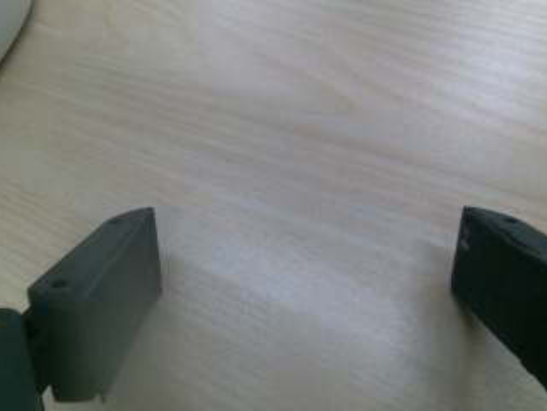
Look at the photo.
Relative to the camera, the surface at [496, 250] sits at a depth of 7.9 centimetres.
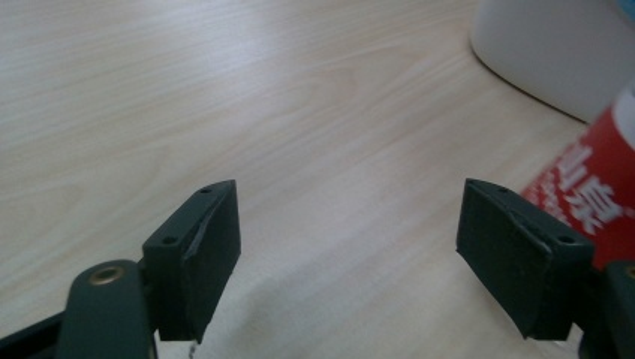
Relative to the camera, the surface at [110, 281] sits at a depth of 6.1 centimetres.
